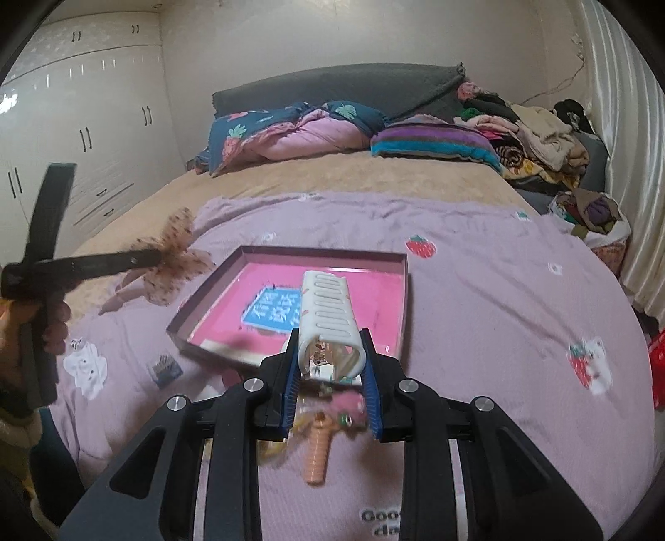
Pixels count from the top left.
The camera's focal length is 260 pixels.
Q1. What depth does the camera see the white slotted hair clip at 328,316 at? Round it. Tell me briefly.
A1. Looks like 12 cm.

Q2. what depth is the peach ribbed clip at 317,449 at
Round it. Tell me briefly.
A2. Around 19 cm.

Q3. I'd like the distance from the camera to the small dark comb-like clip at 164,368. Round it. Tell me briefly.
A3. Approximately 27 cm.

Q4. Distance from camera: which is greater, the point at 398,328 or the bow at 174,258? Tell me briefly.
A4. The point at 398,328 is more distant.

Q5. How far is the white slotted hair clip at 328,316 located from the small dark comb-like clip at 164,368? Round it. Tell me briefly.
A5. approx 28 cm

